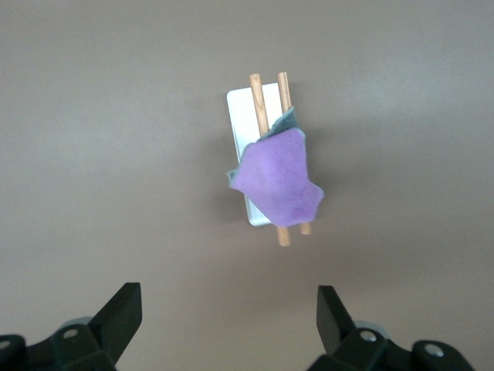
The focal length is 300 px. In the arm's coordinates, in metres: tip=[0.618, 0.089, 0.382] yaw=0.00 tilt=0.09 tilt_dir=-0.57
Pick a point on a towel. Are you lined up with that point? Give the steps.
Towel: at (278, 178)
Going straight down, the gripper lands at: (227, 194)
Gap right in the image ≈ 0.071 m
Gap up in the image ≈ 0.041 m
Image right, in the arm's axes = (cos(yaw), sin(yaw)) = (cos(0.00), sin(0.00)) = (1.000, 0.000)
Image up, in the arm's axes = (-sin(yaw), cos(yaw)) = (0.000, 1.000)
Move = gap right · image right + gap up · image up = 0.071 · (1.000, 0.000) + 0.041 · (0.000, 1.000) = (0.071, 0.041) m
Goal = tip + move = (0.618, 0.089) + (0.071, 0.041) = (0.689, 0.130) m
Length of the move = √(0.071² + 0.041²) = 0.082 m
Lined up (within 0.02 m)? 0.082 ≥ 0.02, so no
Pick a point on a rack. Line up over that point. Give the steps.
Rack: at (240, 116)
Going straight down, the gripper lands at: (227, 194)
Gap right in the image ≈ 0.026 m
Gap up in the image ≈ 0.137 m
Image right, in the arm's axes = (cos(yaw), sin(yaw)) = (cos(0.00), sin(0.00)) = (1.000, 0.000)
Image up, in the arm's axes = (-sin(yaw), cos(yaw)) = (0.000, 1.000)
Move = gap right · image right + gap up · image up = 0.026 · (1.000, 0.000) + 0.137 · (0.000, 1.000) = (0.026, 0.137) m
Goal = tip + move = (0.618, 0.089) + (0.026, 0.137) = (0.644, 0.226) m
Length of the move = √(0.026² + 0.137²) = 0.139 m
Lined up before the move (within 0.02 m)? 0.139 ≥ 0.02, so no
